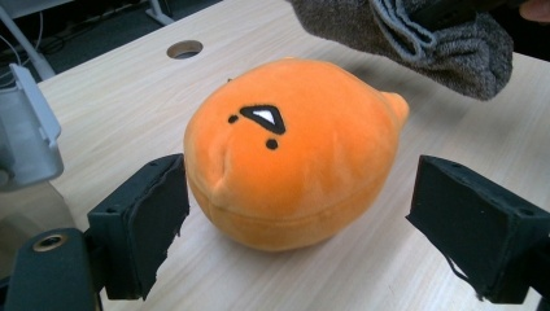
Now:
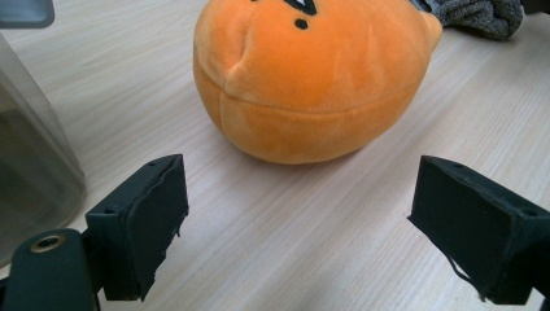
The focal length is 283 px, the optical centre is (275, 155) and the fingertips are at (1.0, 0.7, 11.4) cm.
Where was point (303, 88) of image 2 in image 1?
[277, 202]
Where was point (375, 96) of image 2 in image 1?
[345, 195]
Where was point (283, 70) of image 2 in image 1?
[258, 188]
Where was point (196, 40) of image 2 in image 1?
[185, 153]
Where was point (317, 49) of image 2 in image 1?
[287, 167]
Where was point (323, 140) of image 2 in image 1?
[302, 236]
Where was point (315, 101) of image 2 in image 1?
[290, 211]
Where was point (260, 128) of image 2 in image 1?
[245, 232]
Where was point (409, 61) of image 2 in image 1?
[374, 157]
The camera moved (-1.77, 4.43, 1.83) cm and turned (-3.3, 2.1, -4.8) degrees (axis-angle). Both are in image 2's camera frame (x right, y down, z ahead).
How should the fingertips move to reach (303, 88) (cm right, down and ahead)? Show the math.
Same point in image 1: (277, 202)
Lens distortion: small
Corrected for the turn = (277, 202) rotated by (3.3, -2.1, 4.8) degrees = (263, 185)
Disparity in y = 185 - 88 = 97 px
Pixels from centre = 185 - 155 = 30 px
Depth = (focal length · move down - pixels from centre · move ahead) / disparity = (283 · 4.43 - 30 · 1.83) / 97 = (1253.69 - 54.9) / 97 = 1198.79 / 97 = 12.4 cm
Right of the camera = (x - centre x) · depth / focal length = (303 - 275) · 12.4 / 283 = 1.2 cm
Down from the camera = (y - centre y) · depth / focal length = (88 - 155) · 12.4 / 283 = -2.9 cm
Offset = (right, down, depth) - fingertips = (1.2, -2.9, 12.4) - (1.0, 0.7, 11.4) = (0.2, -3.6, 1.0) cm
Between the fingers? no
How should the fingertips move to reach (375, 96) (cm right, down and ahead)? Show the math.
Same point in image 1: (345, 195)
Lens distortion: small
Corrected for the turn = (345, 195) rotated by (3.3, -2.1, 4.8) degrees = (331, 183)
Disparity in y = 183 - 96 = 87 px
Pixels from centre = 183 - 155 = 28 px
Depth = (focal length · move down - pixels from centre · move ahead) / disparity = (283 · 4.43 - 28 · 1.83) / 87 = (1253.69 - 51.24) / 87 = 1202.45 / 87 = 13.8 cm
Right of the camera = (x - centre x) · depth / focal length = (375 - 275) · 13.8 / 283 = 4.9 cm
Down from the camera = (y - centre y) · depth / focal length = (96 - 155) · 13.8 / 283 = -2.9 cm
Offset = (right, down, depth) - fingertips = (4.9, -2.9, 13.8) - (1.0, 0.7, 11.4) = (3.9, -3.6, 2.4) cm
Between the fingers? no
